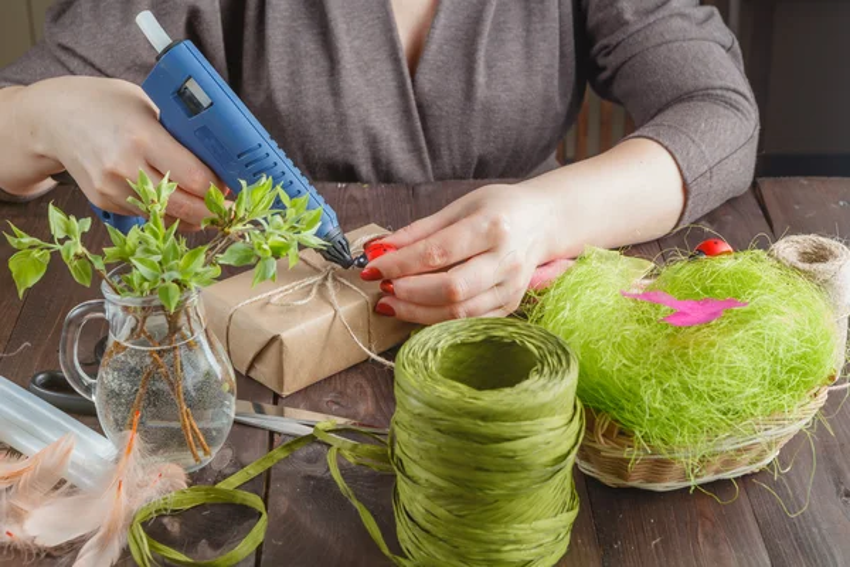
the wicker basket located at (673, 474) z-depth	33 inches
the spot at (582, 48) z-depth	52 inches
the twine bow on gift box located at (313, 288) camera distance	38 inches
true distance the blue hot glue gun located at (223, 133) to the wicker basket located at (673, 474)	13 inches
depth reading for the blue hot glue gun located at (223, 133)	38 inches
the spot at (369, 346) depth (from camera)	38 inches
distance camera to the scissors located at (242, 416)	36 inches
